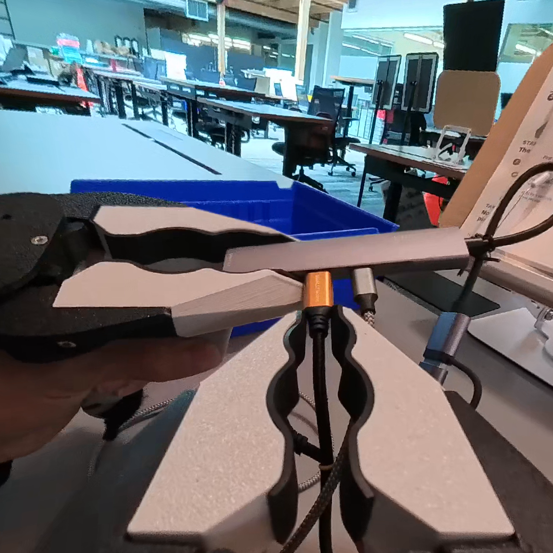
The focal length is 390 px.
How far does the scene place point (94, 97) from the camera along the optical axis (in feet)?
9.281

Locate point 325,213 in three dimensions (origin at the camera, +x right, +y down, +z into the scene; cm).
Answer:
(7.0, -7.3, 52.5)

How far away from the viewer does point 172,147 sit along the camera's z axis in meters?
1.304

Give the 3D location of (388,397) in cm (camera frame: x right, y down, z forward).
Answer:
(2.7, 2.9, 8.5)

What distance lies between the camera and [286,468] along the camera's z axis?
0.068m

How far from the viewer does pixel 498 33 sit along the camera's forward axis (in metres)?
1.644

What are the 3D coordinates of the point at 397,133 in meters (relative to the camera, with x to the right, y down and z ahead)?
(1.424, -1.518, 4.587)

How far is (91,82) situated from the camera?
591.1 centimetres

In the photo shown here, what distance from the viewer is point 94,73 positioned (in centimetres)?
557.1

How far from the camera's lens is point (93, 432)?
0.262m

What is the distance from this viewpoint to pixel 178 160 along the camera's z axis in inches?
43.51

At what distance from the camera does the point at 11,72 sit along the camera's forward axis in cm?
331.7
